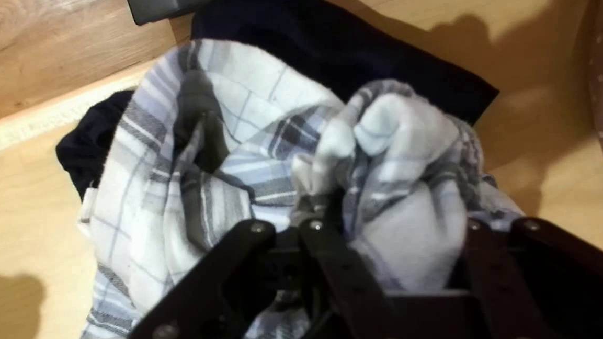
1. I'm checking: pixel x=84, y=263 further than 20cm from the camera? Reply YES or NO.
YES
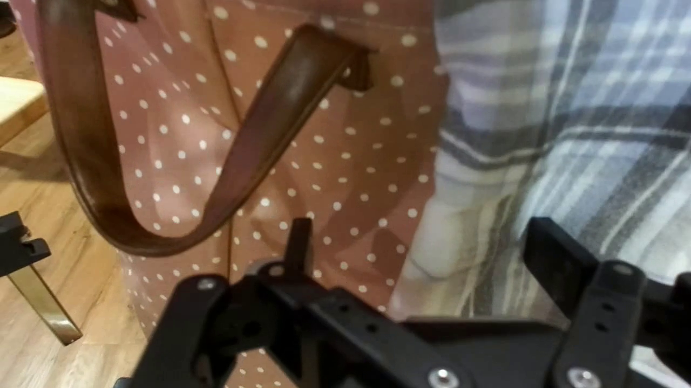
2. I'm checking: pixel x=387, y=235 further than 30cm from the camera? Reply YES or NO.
NO
